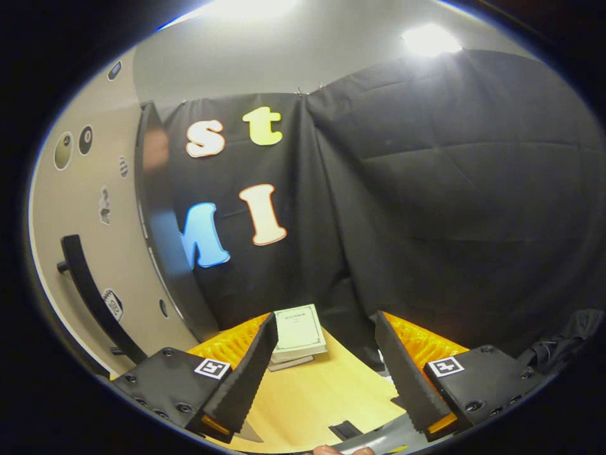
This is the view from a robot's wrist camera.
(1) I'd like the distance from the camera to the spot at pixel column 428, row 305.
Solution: 64.5 centimeters.
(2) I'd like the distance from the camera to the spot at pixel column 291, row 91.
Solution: 102.4 centimeters.
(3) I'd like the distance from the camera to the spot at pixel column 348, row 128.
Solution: 81.5 centimeters.
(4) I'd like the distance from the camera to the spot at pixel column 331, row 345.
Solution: 60.5 centimeters.
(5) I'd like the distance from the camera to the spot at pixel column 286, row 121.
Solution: 99.7 centimeters.
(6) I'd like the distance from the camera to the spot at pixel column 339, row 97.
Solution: 81.1 centimeters.
